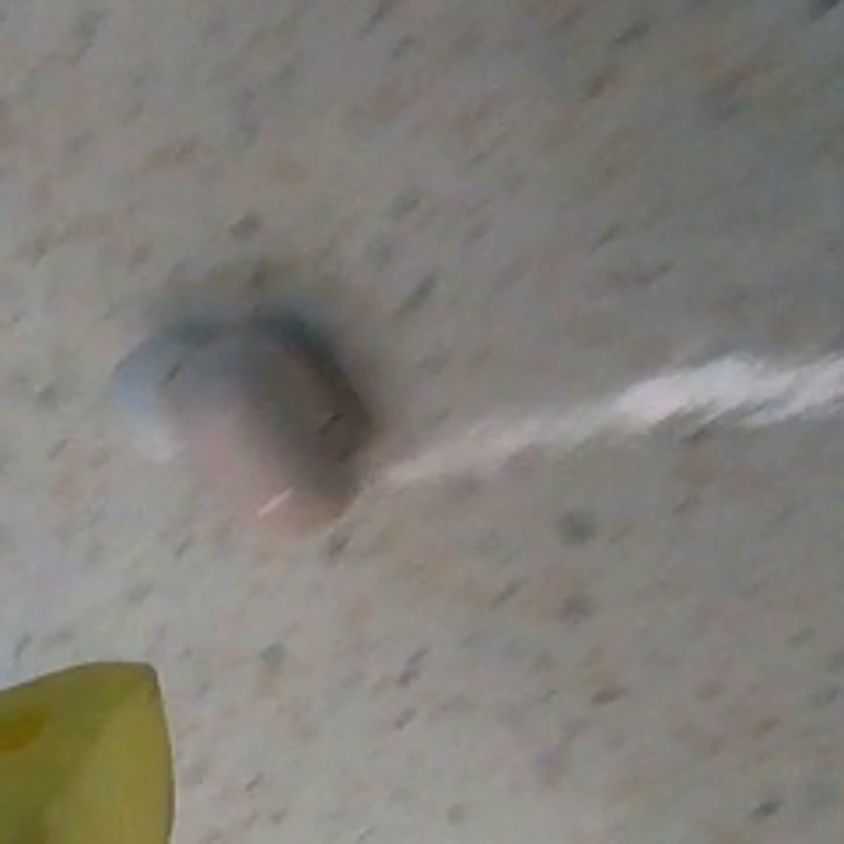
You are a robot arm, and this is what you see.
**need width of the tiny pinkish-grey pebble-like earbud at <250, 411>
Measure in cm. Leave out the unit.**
2.6

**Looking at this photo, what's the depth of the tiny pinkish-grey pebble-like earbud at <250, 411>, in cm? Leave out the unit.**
13.3

